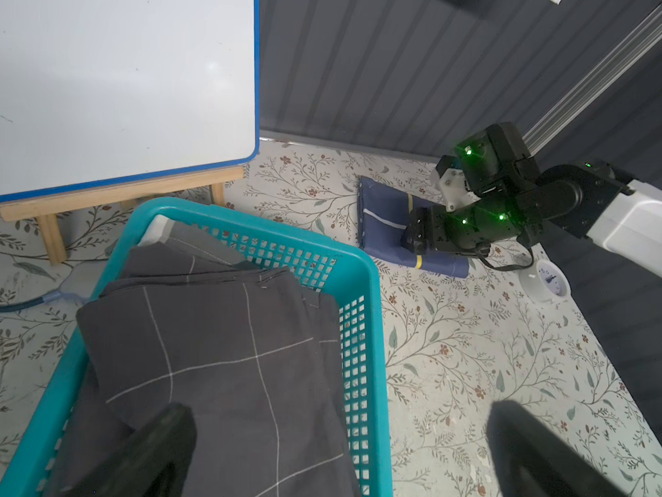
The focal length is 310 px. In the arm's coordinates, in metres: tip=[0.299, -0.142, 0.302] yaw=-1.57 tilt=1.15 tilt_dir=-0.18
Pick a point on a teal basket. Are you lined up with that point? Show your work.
Teal basket: at (333, 268)
Where the gripper would land, going straight down: (241, 465)
Gap right in the picture: about 0.076 m
Gap up in the picture: about 0.189 m
Picture right, in the arm's axes = (cos(yaw), sin(yaw)) = (cos(-1.57), sin(-1.57)) = (0.001, -1.000)
Picture up, in the arm's axes = (-sin(yaw), cos(yaw)) = (1.000, 0.001)
Move = gap right * picture right + gap up * picture up = 0.076 * (0.001, -1.000) + 0.189 * (1.000, 0.001) = (0.189, -0.076) m
New position = tip + move = (0.299, -0.142) + (0.189, -0.076) = (0.488, -0.218) m
Length of the move = sqrt(0.189^2 + (-0.076)^2) = 0.204 m
Lined up (within 0.02 m)? 0.204 >= 0.02, so no
